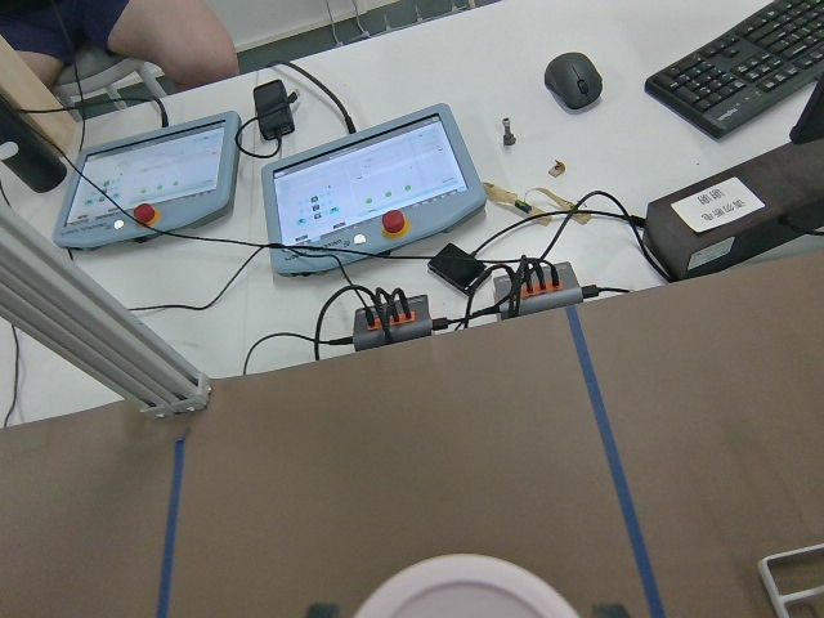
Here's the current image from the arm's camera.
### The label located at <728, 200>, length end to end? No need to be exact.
about 0.08 m

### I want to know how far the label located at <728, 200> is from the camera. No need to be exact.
about 0.64 m

